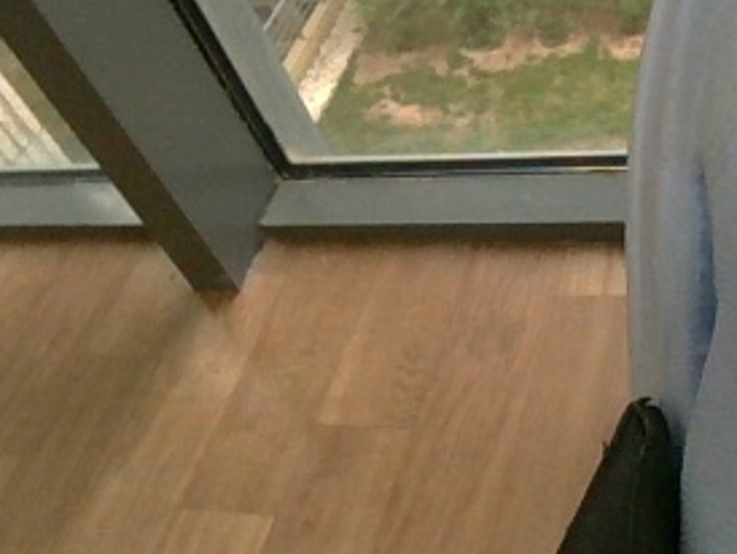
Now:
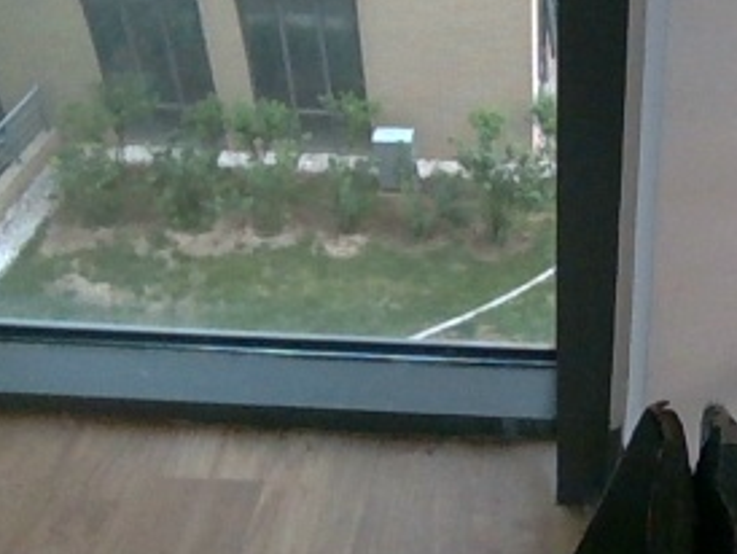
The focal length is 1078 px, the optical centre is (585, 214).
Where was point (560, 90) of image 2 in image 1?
out of view
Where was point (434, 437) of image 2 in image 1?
out of view
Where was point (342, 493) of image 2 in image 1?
hidden
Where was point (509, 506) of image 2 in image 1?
out of view
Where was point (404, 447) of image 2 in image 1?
hidden
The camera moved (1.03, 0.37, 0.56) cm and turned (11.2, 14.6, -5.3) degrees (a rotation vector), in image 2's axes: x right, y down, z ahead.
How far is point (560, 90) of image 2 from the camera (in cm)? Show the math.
Same point in image 1: out of view, so can't triangulate
Depth: about 67.3 cm
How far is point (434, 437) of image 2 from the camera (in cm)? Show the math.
Same point in image 1: out of view, so can't triangulate
Depth: about 108.1 cm
